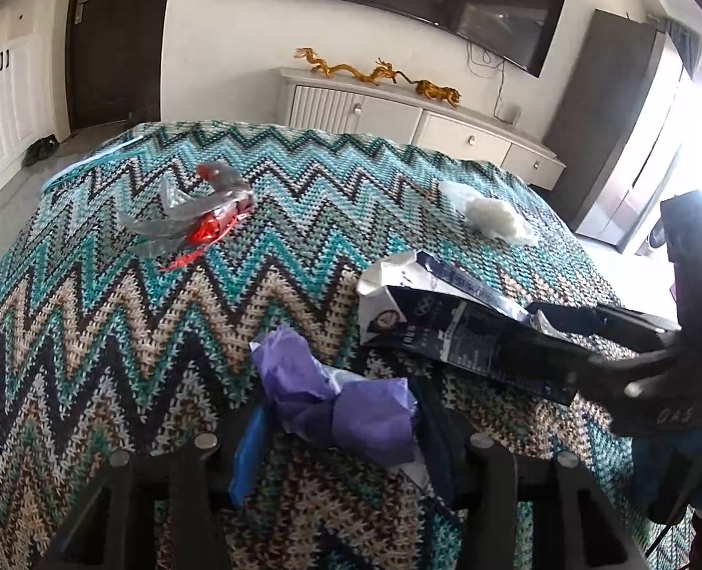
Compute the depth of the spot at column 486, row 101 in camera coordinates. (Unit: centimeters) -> 150.9 centimeters
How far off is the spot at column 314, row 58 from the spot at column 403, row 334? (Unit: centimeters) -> 141.5 centimeters
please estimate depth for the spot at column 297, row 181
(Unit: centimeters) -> 24.1 centimeters
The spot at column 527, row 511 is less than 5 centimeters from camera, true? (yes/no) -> no
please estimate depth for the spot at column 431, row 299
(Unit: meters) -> 0.138 meters
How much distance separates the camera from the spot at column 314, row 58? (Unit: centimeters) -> 108.9 centimeters
